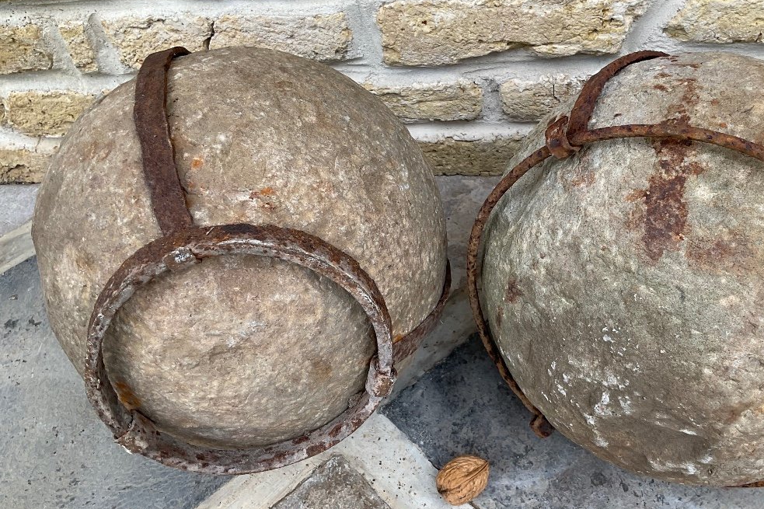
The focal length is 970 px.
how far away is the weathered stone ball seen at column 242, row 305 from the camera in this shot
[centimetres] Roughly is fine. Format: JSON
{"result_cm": 56}
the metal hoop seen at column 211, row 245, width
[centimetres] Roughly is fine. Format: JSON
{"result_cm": 23}
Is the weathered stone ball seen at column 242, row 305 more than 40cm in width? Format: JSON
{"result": false}
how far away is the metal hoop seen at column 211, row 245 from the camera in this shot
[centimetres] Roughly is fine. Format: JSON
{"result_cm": 54}
